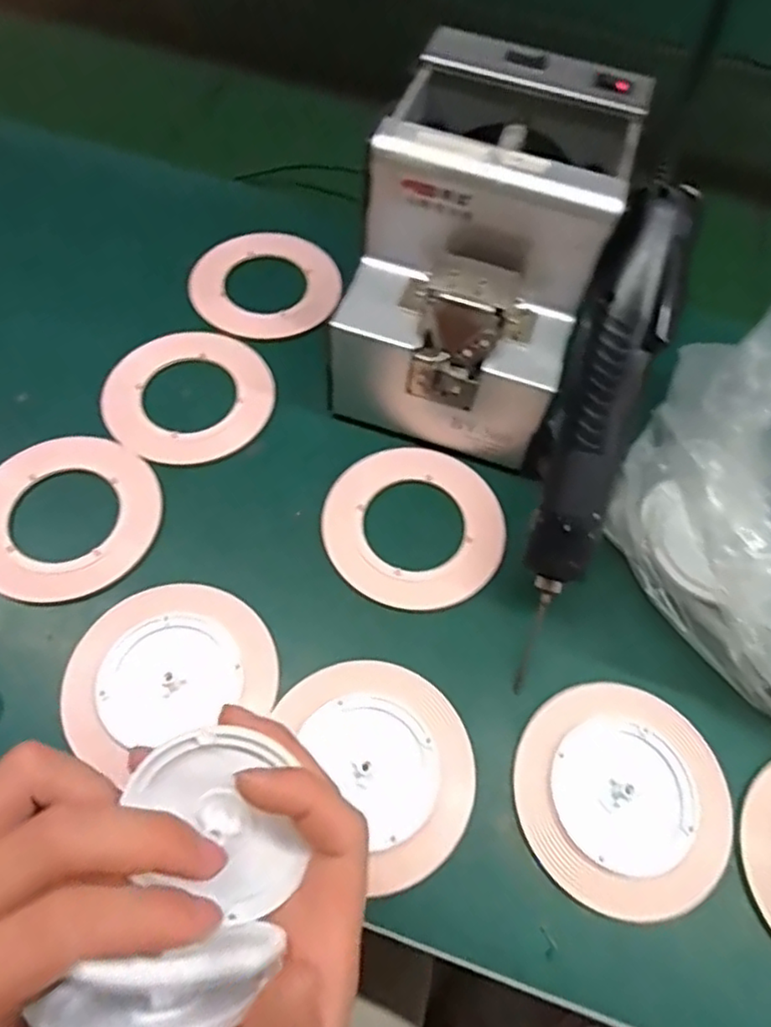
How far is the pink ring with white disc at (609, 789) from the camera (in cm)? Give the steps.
Edges: (623, 684), (623, 921)
True size parallel to the image plane: about 11.2 cm
Size in the image = 921 - 684 = 237 px
Focal length: about 650 px
Distance from the camera = focal length * true size / size in the image = 650 * 11.2 / 237 = 30.7 cm
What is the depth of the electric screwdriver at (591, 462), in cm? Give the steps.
Edges: (694, 188), (514, 689)
True size parallel to the image plane: about 26.6 cm
Size in the image = sqrt((694 - 514)^2 + (689 - 188)^2) = 532 px
Distance from the camera = focal length * true size / size in the image = 650 * 26.6 / 532 = 32.5 cm
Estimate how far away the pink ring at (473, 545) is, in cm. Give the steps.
Edges: (320, 529), (506, 529)
True size parallel to the image plane: about 10.7 cm
Size in the image = 506 - 320 = 186 px
Distance from the camera = focal length * true size / size in the image = 650 * 10.7 / 186 = 37.4 cm
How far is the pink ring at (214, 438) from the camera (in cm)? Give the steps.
Edges: (100, 398), (276, 398)
True size parallel to the image plane: about 11.0 cm
Size in the image = 276 - 100 = 176 px
Distance from the camera = focal length * true size / size in the image = 650 * 11.0 / 176 = 40.6 cm
